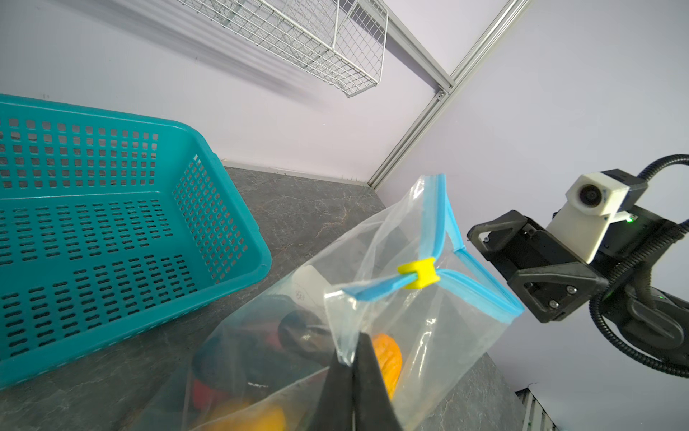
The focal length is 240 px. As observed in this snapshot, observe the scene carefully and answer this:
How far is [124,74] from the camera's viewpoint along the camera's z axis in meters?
0.359

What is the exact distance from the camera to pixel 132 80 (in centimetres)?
36.8

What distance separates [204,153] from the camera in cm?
34.6

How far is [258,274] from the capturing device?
0.886ft

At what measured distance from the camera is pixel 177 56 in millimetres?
376

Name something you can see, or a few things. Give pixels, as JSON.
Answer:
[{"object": "slider", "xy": [417, 274]}, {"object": "stiffer zipper", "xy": [443, 220]}]

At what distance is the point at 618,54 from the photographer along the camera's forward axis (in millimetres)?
528

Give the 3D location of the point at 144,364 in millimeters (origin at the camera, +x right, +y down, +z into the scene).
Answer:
(-211, 147, 249)

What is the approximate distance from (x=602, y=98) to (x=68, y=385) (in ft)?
3.163

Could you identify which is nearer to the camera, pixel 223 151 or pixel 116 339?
pixel 116 339

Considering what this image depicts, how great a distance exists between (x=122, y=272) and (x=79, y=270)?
3.6cm

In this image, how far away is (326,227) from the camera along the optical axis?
0.576 metres

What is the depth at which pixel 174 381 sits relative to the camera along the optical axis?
0.831 ft

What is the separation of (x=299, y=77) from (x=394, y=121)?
0.354 metres

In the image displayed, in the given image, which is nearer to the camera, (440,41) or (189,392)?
(189,392)

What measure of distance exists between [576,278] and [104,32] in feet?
1.985

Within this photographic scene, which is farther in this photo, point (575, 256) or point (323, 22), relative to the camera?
point (323, 22)

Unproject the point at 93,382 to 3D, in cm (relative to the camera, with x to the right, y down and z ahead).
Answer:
(-23.5, 14.6, 22.3)
